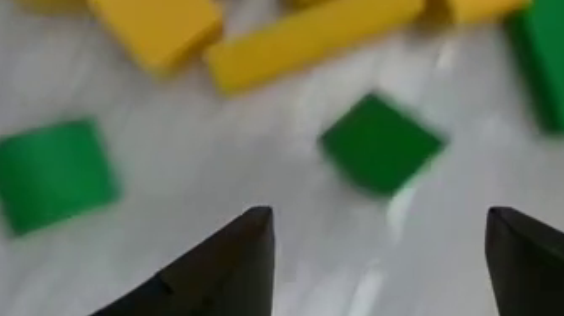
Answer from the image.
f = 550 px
Operator: Give your best guess for how wide the small green cube @ (377, 142) is. In centimetres, please. Round it. Say it as you would aloud.
Robot: Three centimetres
Operator: Estimate the distance between the camera and the small green cube @ (377, 142). In centimetres, please. Round it. Say it as you would aloud.
Robot: Nineteen centimetres
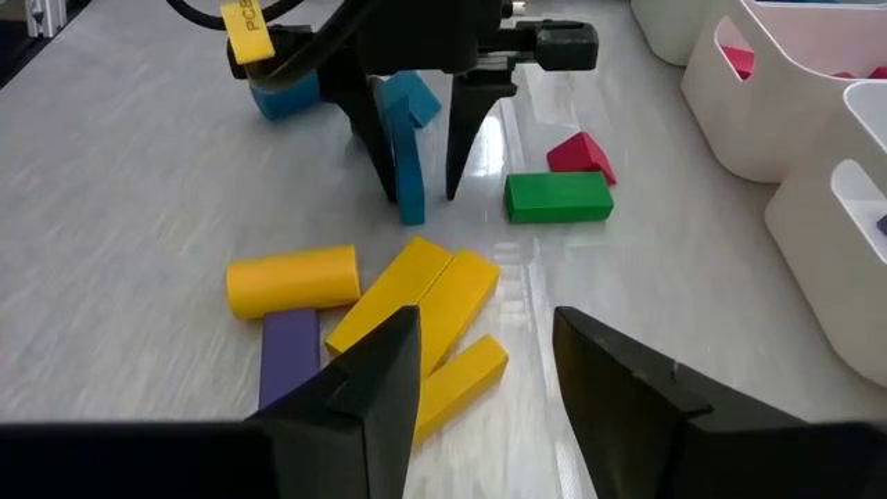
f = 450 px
Operator: Give your best guess for how wide the green block @ (557, 196) is. In centimetres, please. Round it. Say it as you would aloud.
Robot: Three centimetres
Operator: Estimate the distance between the camera and the green block @ (557, 196). In centimetres, please. Round it. Say it as you would aloud.
Robot: Twenty-seven centimetres
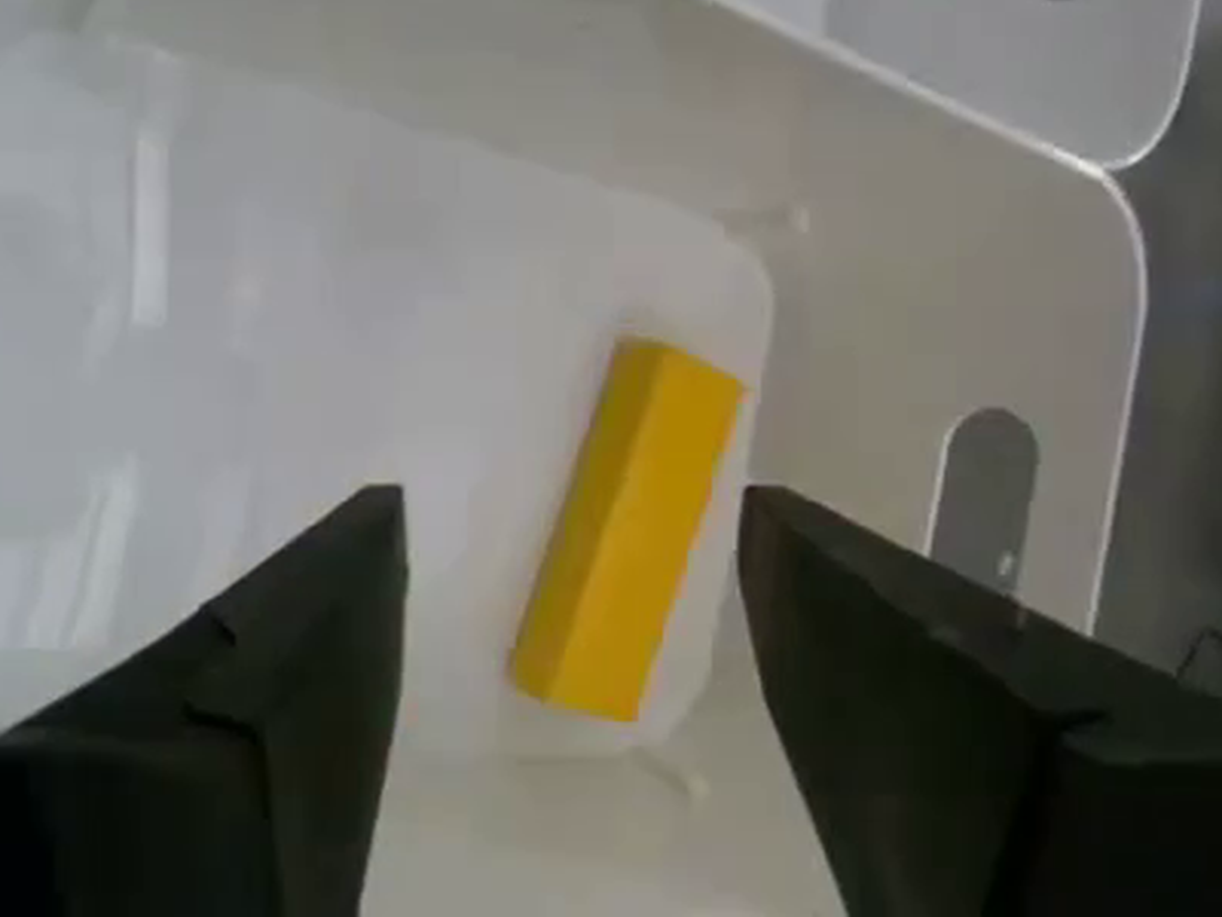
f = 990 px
Operator: Give your best guess for how wide the yellow block @ (627, 527) is. In centimetres, please. Round it. Say it as you would aloud.
Robot: Three centimetres
Operator: Estimate the distance between the camera and the white bin @ (957, 154). In centimetres, please. Round it. Say it as you would aloud.
Robot: Sixteen centimetres
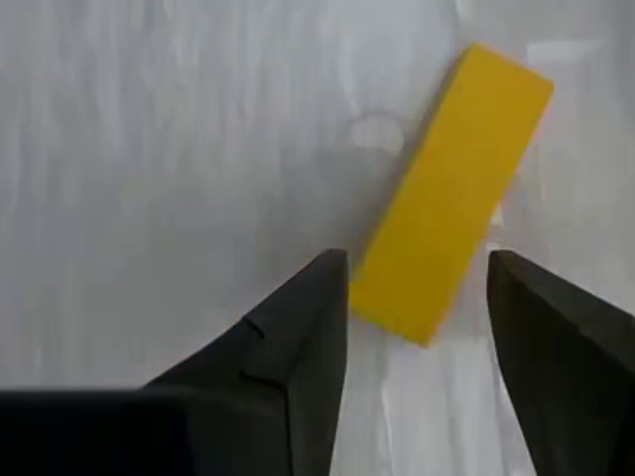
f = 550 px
Operator: Estimate the distance between the camera and the yellow bar block @ (453, 193). In centimetres, please. Round it. Say it as you would aloud.
Robot: Fourteen centimetres
